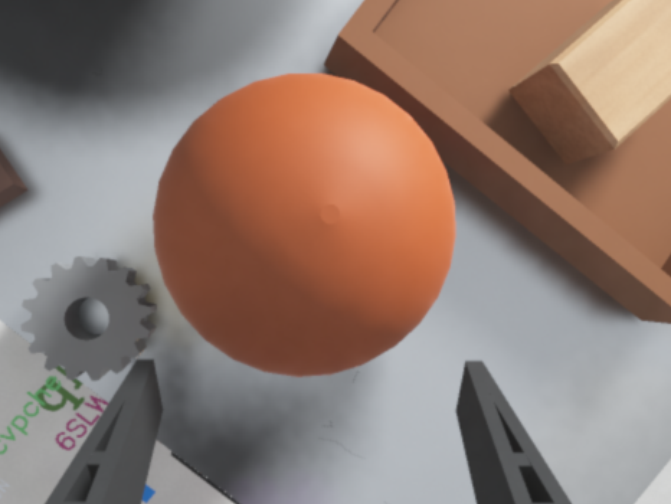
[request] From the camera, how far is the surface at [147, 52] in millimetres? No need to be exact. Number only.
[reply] 169
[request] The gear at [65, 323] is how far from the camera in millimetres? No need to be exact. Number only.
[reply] 149
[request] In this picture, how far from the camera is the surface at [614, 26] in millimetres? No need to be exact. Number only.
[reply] 163
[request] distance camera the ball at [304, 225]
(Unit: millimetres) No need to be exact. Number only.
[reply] 108
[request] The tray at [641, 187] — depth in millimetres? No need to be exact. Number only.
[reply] 191
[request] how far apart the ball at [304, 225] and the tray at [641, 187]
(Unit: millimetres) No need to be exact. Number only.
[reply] 128
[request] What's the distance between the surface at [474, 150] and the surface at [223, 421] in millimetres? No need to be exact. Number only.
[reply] 99
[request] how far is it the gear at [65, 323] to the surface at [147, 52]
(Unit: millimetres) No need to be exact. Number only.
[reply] 76
